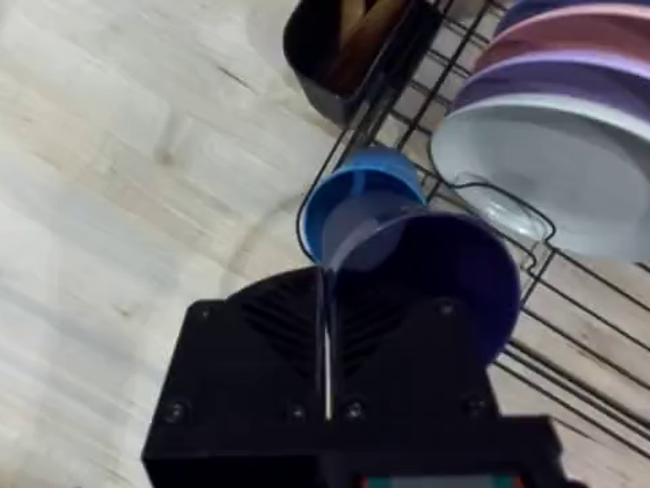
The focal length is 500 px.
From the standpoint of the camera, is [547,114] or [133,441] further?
[133,441]

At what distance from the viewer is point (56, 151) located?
393mm

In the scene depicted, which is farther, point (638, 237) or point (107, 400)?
point (107, 400)

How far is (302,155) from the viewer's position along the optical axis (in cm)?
40.0

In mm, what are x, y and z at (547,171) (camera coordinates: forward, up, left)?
(338, 49, -151)

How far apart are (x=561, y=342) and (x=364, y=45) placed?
295 mm

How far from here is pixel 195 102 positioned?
0.393 m

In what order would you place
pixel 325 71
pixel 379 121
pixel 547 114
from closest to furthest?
pixel 547 114 → pixel 325 71 → pixel 379 121

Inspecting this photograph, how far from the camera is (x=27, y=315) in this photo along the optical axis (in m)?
0.405

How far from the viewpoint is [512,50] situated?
28.1cm

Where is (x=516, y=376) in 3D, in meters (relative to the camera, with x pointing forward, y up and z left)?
(0.422, -0.112, -0.162)

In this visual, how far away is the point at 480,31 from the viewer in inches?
15.50

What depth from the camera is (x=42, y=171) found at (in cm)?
39.4

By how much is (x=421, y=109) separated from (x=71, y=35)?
0.283m

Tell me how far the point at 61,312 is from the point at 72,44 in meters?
0.215

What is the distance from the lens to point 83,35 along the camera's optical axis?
385 millimetres

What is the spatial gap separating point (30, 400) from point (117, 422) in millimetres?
74

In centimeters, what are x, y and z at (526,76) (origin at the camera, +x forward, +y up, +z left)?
(26.7, 9.0, -10.8)

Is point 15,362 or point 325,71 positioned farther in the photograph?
point 15,362

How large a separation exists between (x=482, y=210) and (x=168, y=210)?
0.254m

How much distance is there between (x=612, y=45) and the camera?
0.247 meters

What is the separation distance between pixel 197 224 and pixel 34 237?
13.2 centimetres

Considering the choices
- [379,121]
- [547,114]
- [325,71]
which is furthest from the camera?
[379,121]
